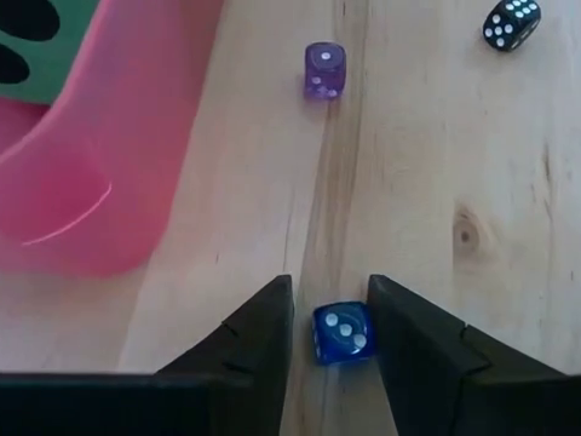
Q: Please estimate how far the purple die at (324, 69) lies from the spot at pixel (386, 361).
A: About 89 mm.
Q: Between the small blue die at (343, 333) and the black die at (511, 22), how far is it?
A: About 125 mm.
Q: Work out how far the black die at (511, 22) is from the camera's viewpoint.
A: About 137 mm.
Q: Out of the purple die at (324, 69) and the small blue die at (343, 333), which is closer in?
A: The small blue die.
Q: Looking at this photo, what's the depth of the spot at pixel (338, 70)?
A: About 127 mm.
